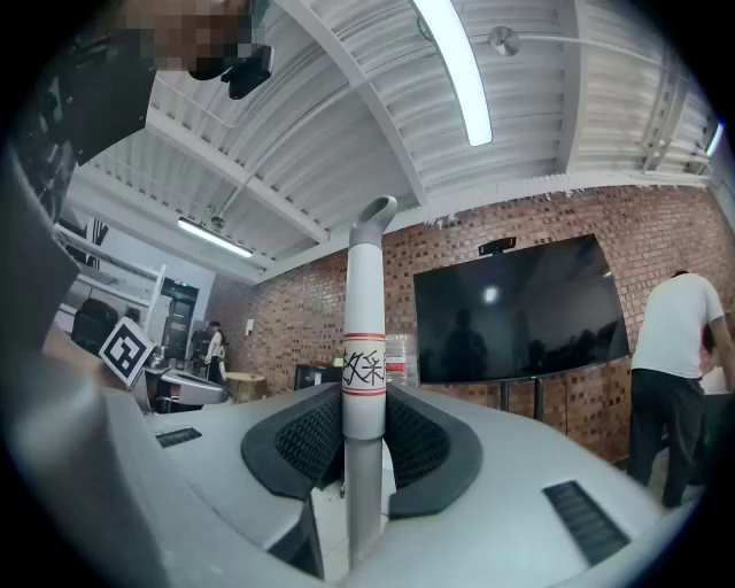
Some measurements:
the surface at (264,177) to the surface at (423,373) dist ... 8.3 ft
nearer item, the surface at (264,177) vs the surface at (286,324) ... the surface at (264,177)
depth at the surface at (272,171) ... 5.3 ft
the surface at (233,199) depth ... 5.3 ft
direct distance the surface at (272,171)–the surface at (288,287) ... 5.6 ft
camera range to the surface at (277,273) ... 10.0 ft
